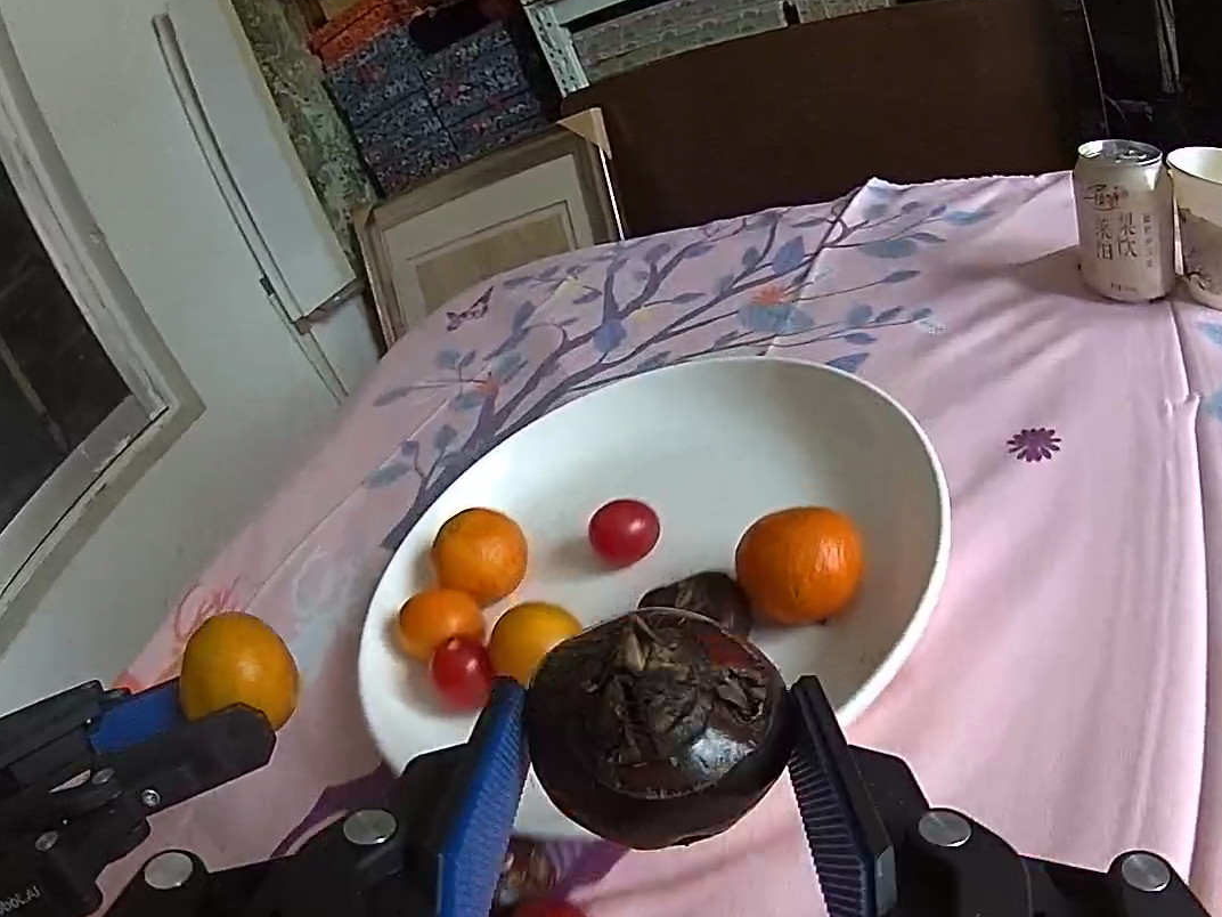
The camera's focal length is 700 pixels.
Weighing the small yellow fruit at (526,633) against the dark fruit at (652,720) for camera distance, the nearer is the dark fruit.
